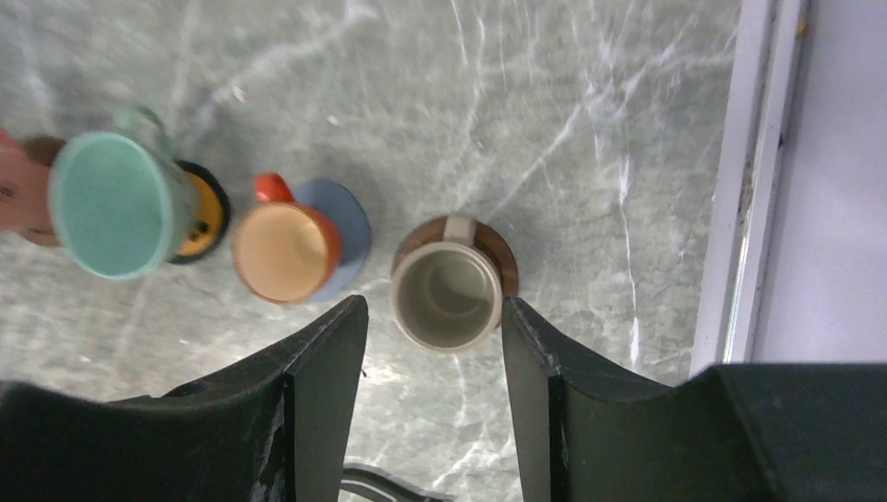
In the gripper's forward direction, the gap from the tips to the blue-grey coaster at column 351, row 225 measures 0.145 metres.
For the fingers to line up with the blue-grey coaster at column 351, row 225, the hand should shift 0.068 metres to the left.
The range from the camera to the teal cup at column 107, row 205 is 0.321 metres.
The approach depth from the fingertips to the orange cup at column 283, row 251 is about 0.099 metres.
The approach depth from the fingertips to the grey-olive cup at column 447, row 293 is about 0.099 metres.
